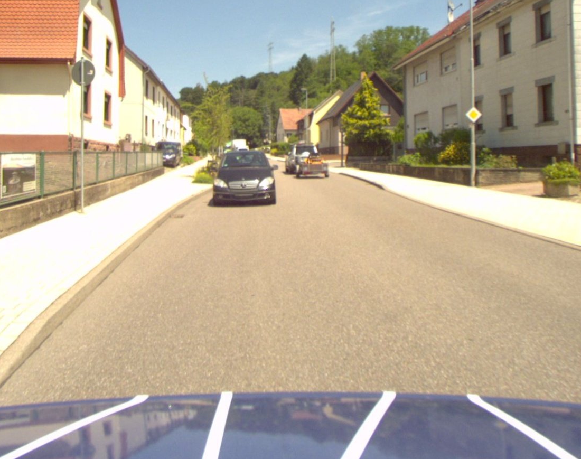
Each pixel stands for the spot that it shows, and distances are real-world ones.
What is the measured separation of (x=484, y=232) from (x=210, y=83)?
18.8m

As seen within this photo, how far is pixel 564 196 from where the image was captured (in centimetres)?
1404

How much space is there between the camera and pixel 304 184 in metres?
22.5

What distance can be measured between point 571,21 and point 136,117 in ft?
85.6

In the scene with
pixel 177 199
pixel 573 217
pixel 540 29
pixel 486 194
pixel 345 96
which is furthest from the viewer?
pixel 345 96

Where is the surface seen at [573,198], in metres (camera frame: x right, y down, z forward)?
(7.39, -0.96, 14.03)

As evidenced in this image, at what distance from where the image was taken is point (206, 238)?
363 inches

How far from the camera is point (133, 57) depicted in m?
32.1

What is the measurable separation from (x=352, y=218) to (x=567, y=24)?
12377 millimetres

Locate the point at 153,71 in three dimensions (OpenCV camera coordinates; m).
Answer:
(-10.69, -12.06, 34.40)

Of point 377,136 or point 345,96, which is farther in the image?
point 345,96

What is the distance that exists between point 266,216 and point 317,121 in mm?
64564

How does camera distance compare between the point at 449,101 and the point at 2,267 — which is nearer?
the point at 2,267

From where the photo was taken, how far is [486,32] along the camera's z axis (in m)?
22.5

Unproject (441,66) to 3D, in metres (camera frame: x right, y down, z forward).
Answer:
(8.25, -9.22, 27.23)

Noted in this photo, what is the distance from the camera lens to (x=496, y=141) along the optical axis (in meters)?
22.6

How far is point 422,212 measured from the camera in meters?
12.8

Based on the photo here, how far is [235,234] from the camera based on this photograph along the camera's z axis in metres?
9.48

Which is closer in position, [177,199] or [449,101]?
[177,199]

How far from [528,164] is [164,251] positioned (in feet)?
55.9

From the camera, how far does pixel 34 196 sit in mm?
8385

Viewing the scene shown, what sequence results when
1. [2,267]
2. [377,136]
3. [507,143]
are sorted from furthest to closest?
[377,136] → [507,143] → [2,267]

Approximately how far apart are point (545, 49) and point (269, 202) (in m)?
12.6
